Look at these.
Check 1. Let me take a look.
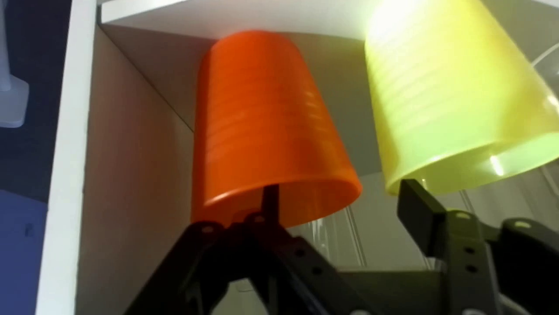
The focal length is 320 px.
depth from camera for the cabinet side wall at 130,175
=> 13.6 centimetres.
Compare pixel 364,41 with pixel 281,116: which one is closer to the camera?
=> Pixel 281,116.
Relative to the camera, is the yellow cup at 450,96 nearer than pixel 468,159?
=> Yes.
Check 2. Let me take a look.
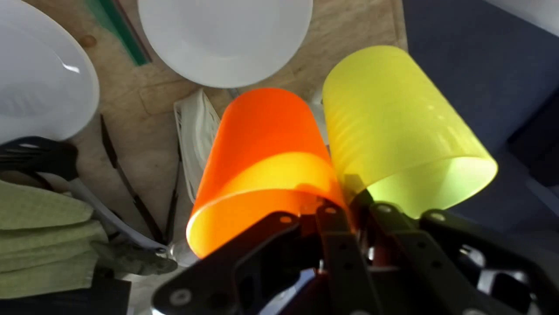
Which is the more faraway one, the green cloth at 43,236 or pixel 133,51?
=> The green cloth at 43,236.
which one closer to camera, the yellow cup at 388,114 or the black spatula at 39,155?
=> The yellow cup.
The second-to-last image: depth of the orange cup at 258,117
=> 12.7 centimetres.
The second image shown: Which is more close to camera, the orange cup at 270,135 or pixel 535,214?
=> The orange cup at 270,135.
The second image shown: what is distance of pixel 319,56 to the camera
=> 40.1 centimetres.
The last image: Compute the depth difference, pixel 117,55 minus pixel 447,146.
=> 19.7 centimetres.
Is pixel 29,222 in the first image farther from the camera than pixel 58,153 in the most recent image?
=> Yes.
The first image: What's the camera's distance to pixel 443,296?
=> 8.2 centimetres.
